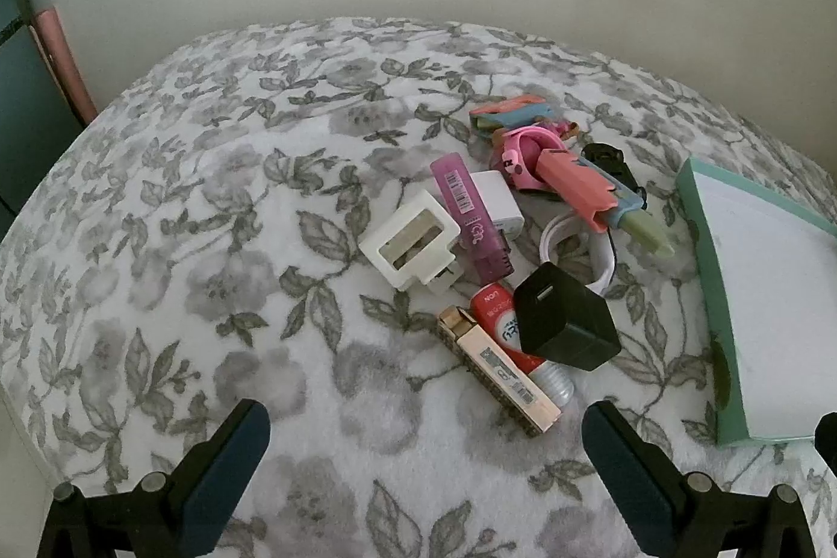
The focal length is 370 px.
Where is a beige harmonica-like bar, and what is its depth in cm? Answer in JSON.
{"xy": [501, 370], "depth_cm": 18.1}
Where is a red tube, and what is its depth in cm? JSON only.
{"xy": [501, 321], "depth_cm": 19.6}
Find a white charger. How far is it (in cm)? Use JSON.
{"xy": [499, 203], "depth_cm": 22.7}
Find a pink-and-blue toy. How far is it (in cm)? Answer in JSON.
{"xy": [576, 179], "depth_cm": 20.4}
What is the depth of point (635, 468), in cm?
7.3
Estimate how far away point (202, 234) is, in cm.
25.6
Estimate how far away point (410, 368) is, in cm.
20.4
